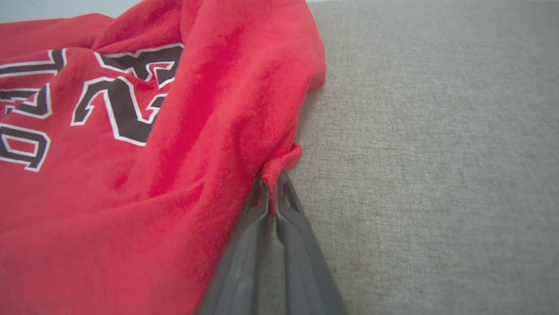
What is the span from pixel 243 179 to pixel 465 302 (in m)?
0.10

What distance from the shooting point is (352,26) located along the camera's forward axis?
183 mm

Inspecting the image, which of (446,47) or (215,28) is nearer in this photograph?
(215,28)

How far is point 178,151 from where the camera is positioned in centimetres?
10.4

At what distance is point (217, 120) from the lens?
0.326 feet

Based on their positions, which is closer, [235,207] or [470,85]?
[235,207]

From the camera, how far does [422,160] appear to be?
101 millimetres

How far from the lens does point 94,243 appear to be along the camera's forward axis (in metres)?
0.09

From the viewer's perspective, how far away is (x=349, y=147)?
109 millimetres

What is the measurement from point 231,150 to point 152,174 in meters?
0.04

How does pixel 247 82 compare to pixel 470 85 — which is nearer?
pixel 247 82

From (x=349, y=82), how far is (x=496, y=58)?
10.7 cm

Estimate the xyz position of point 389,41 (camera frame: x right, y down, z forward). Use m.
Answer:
(0.082, -0.103, 0.160)

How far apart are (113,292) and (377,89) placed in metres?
0.17

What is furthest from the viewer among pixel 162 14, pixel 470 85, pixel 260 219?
pixel 162 14

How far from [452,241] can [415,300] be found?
28 mm

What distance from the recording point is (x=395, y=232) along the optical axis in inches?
3.38

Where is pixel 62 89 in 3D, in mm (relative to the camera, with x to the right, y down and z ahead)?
(-145, -56, 131)

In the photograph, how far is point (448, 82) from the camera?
0.419 ft

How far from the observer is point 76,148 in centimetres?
11.9

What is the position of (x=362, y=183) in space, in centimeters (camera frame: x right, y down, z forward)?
(3.7, 0.4, 9.8)

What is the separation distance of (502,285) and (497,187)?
4.2 centimetres

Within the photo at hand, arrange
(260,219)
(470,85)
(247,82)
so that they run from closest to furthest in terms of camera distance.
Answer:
1. (260,219)
2. (247,82)
3. (470,85)
